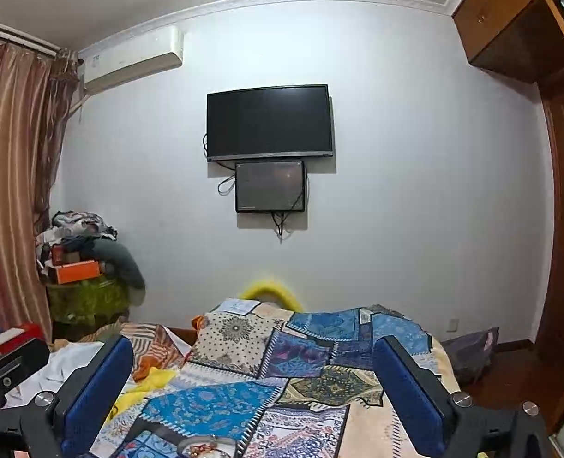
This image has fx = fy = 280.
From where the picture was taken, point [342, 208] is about 1.61 m away.
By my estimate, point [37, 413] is 0.05 m from the camera.
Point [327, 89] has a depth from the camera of 1.50 m.
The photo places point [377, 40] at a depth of 1.50 m.
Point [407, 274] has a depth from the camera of 1.59 m.
